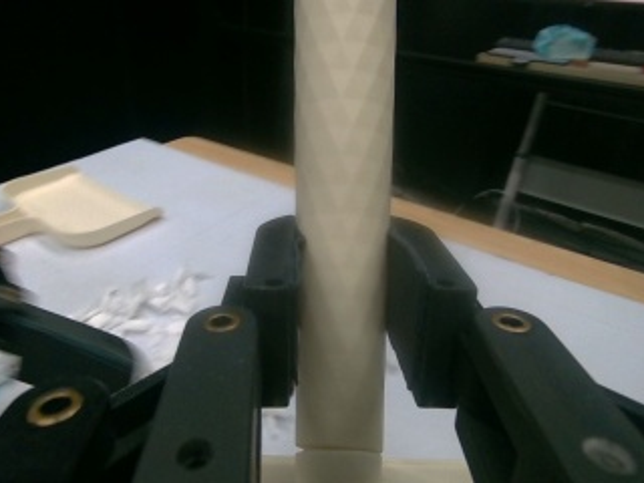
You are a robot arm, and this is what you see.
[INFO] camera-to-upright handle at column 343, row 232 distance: 0.091 m
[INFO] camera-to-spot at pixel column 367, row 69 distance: 0.089 m
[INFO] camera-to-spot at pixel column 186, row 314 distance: 0.346 m
